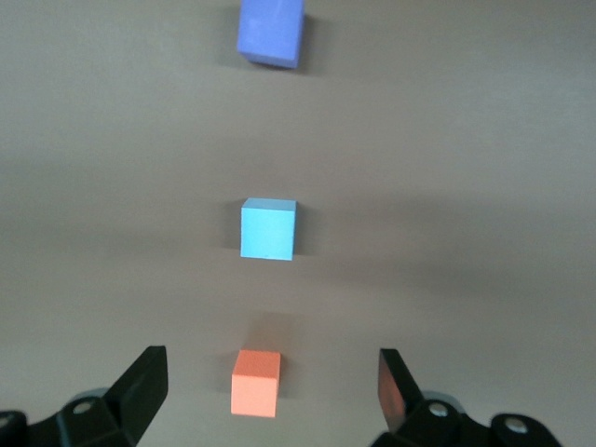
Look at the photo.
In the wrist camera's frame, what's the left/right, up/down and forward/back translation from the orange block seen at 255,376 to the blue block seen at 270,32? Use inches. 1.2 in right, 15.7 in up, 4.7 in back.
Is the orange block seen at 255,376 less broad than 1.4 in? No.
